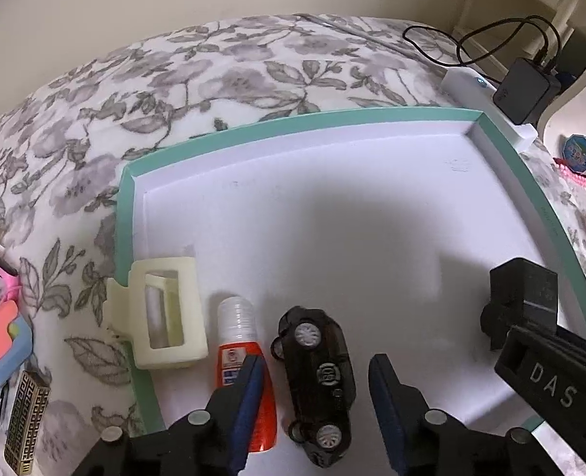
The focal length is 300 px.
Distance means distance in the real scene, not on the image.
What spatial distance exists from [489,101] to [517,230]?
0.468 ft

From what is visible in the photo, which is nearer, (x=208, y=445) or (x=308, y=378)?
(x=208, y=445)

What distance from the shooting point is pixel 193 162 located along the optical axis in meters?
0.186

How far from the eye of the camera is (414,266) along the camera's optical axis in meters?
0.167

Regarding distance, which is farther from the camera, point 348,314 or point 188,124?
point 188,124

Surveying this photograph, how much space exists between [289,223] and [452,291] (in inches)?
4.25

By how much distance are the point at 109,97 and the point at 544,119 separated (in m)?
0.503

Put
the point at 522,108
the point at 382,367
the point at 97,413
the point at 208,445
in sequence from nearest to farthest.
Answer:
the point at 208,445, the point at 382,367, the point at 97,413, the point at 522,108

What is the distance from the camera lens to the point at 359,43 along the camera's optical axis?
0.307m

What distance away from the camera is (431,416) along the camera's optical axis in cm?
6.5

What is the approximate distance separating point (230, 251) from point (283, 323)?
2.29 inches

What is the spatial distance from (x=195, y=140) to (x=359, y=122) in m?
0.113

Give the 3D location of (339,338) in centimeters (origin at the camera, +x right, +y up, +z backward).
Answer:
(2.0, -4.3, -12.0)

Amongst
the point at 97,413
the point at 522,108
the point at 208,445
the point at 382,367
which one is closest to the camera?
the point at 208,445

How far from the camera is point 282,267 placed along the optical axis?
0.541 feet

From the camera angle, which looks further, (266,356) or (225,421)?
(266,356)

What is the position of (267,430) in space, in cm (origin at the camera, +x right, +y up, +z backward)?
(-1.3, -8.2, -10.8)

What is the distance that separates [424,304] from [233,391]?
120 millimetres

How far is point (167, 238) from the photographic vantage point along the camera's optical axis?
0.565 ft

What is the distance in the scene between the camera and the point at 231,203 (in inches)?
7.24

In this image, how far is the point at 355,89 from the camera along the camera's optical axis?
25.2cm

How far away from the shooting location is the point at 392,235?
177mm

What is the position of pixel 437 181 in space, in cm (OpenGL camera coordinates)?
(10.6, 4.6, -20.0)
